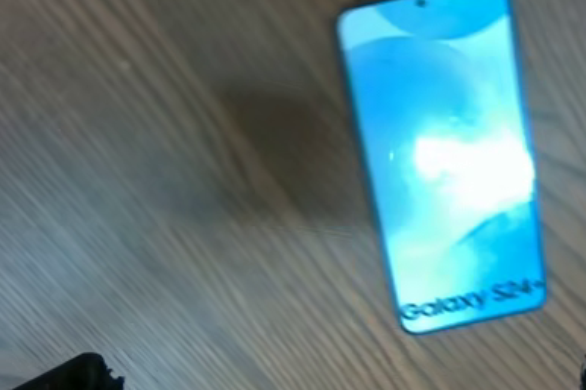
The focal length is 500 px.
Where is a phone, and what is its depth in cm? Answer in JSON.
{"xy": [428, 38], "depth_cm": 21.0}
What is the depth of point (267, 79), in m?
0.22
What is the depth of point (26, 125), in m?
0.22
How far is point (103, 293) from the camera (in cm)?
24.4
